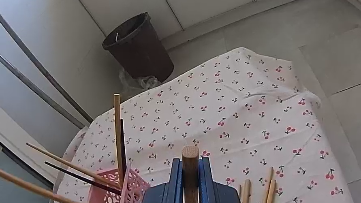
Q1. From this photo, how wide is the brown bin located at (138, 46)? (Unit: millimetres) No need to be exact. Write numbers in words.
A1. Two hundred fifteen millimetres

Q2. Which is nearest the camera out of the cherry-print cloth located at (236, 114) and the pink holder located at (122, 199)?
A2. The pink holder

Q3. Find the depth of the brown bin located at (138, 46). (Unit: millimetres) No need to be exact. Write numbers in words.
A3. One thousand thirty-eight millimetres

